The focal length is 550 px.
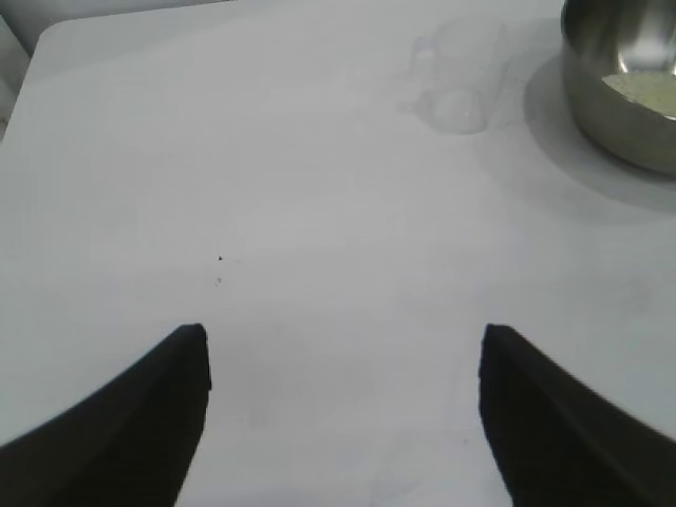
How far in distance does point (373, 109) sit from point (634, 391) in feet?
1.01

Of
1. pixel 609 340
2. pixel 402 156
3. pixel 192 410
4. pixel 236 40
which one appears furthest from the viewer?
pixel 236 40

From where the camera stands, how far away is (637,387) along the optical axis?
13.58 inches

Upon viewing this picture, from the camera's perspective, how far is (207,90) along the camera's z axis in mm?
525

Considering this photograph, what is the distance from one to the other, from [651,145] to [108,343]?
0.41m

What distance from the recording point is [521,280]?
39.4 centimetres

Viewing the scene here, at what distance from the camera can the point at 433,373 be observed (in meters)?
0.36

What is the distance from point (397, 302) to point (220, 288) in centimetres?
12.9

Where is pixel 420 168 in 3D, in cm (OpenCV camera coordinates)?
(6.4, -6.0, 46.0)

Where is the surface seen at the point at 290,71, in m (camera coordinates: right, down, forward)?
(-0.053, -0.165, 0.538)

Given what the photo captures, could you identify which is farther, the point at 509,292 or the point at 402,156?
the point at 402,156

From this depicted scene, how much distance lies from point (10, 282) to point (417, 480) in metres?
0.32

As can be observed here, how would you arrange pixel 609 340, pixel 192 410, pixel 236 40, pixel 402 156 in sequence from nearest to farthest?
pixel 192 410, pixel 609 340, pixel 402 156, pixel 236 40

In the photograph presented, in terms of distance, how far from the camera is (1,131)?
0.54 metres

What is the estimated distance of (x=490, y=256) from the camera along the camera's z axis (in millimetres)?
407

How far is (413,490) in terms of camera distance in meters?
0.32

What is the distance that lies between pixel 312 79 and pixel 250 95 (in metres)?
0.06

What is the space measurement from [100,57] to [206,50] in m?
0.11

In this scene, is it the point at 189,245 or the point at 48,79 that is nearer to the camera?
the point at 189,245

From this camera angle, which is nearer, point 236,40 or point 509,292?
point 509,292

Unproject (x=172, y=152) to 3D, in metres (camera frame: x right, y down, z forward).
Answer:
(-0.151, -0.076, 0.480)

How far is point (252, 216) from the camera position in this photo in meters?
0.44

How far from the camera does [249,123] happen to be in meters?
0.50
